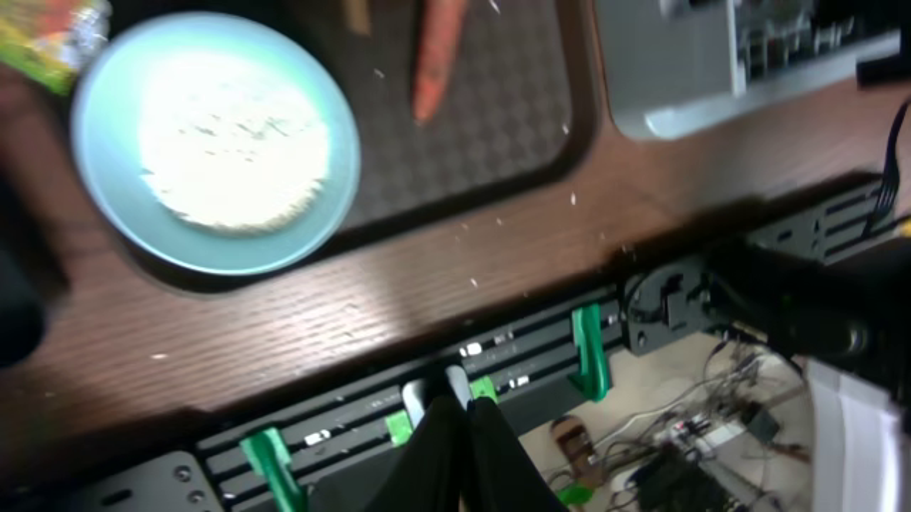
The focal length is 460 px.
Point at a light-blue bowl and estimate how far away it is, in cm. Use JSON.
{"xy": [222, 34], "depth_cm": 21.5}
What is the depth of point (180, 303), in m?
0.27
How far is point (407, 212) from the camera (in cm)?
29.7
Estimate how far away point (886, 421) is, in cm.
25.9
